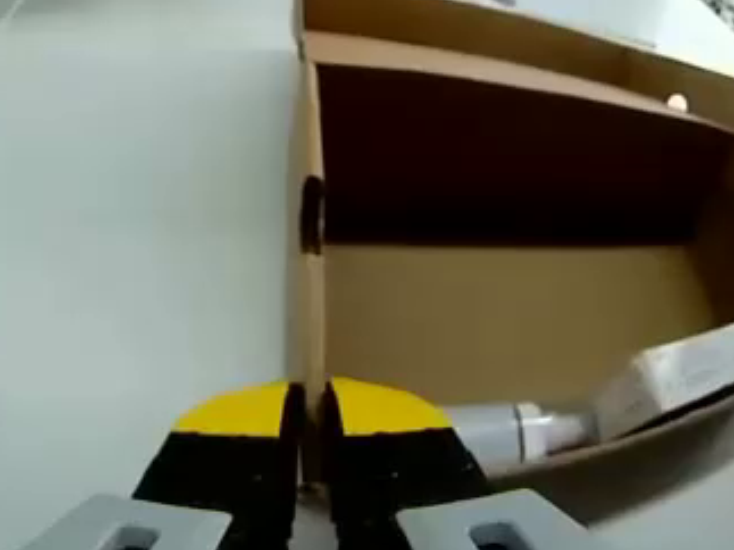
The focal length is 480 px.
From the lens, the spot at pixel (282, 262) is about 23.1 centimeters away.
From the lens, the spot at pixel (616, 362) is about 22.8 centimeters away.
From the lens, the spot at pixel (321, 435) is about 10.9 centimeters away.
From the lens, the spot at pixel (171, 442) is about 8.6 centimeters away.
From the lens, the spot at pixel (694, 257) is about 28.8 centimeters away.
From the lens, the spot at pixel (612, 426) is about 18.0 centimeters away.
